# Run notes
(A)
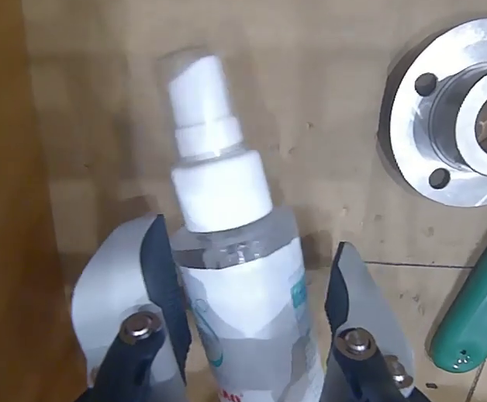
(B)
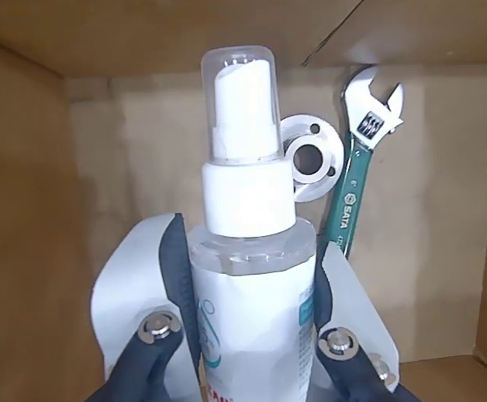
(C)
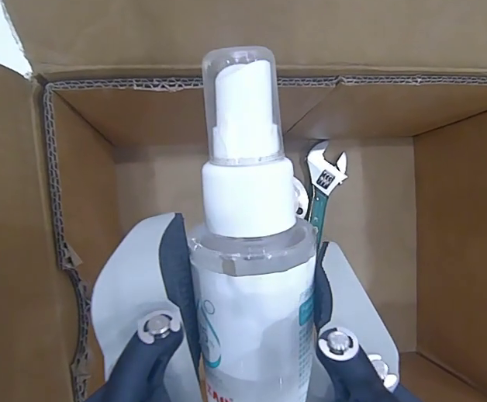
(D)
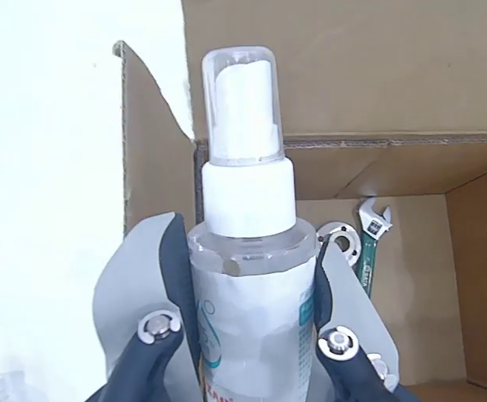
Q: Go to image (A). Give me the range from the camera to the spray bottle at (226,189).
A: Roughly 4.0 inches from the viewpoint.
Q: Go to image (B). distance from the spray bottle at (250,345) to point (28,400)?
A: Estimated: 4.8 inches.
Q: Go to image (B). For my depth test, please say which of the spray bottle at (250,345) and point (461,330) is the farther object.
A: Point (461,330) is the more distant one.
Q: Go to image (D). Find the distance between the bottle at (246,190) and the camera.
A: That's 3.8 inches.
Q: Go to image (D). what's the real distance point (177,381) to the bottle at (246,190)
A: My estimate is 2.0 inches.
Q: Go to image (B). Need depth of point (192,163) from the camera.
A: 9.8 inches.
